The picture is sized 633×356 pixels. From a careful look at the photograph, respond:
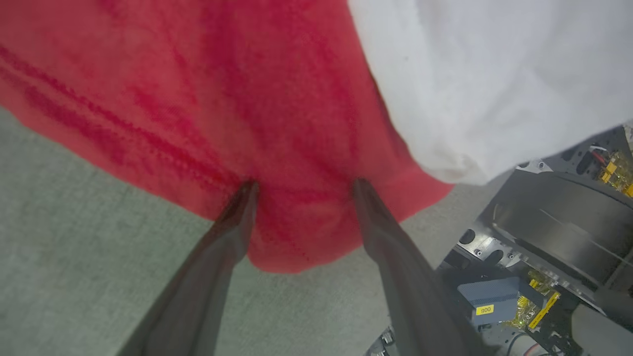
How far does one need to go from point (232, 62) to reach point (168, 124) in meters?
0.031

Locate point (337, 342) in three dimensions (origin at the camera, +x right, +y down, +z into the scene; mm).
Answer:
(13, 97, 134)

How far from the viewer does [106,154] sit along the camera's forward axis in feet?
0.265

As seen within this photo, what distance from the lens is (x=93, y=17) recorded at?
0.071 meters

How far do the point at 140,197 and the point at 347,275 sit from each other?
96mm

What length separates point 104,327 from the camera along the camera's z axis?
0.333 feet

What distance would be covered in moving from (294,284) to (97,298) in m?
0.084

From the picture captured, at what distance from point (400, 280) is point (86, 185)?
0.109 m

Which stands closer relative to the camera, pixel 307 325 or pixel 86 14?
pixel 86 14

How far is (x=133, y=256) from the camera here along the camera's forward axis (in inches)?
3.69

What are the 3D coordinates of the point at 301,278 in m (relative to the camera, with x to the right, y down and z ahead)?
(-0.006, 0.051, 0.114)

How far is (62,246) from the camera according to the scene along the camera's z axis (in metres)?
0.089

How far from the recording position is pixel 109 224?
0.089m

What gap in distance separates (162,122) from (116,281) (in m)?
0.070

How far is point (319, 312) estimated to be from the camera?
0.123 meters

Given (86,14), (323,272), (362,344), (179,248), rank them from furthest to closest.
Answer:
(362,344), (323,272), (179,248), (86,14)

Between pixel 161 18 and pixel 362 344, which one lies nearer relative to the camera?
pixel 161 18

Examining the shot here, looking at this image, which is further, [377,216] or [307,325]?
[307,325]

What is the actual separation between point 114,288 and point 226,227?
0.067 meters

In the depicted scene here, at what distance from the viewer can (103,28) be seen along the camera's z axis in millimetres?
72

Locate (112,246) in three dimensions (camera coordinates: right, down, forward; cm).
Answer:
(-7.9, 3.0, 9.1)

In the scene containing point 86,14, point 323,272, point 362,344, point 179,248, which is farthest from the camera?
point 362,344

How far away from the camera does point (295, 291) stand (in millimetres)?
115
